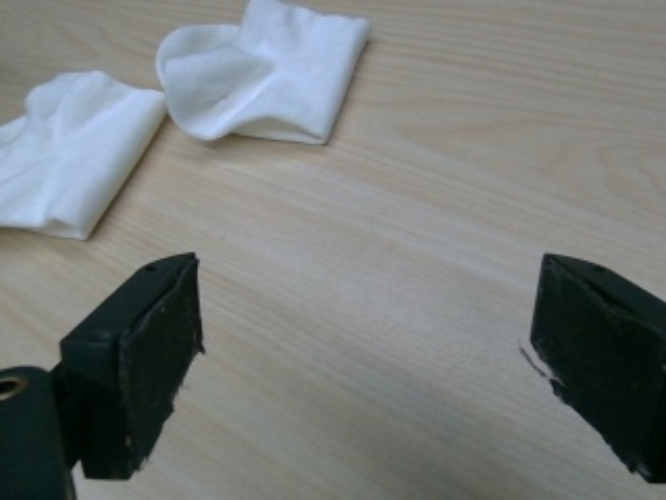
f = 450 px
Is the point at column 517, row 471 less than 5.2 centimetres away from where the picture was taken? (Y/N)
N.

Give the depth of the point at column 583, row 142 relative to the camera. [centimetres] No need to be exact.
18 centimetres.

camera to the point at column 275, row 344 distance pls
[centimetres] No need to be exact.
15 centimetres.

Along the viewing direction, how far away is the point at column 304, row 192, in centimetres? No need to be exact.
18 centimetres.

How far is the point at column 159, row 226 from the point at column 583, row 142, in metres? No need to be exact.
0.17 metres.

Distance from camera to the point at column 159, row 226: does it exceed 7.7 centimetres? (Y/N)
Y.

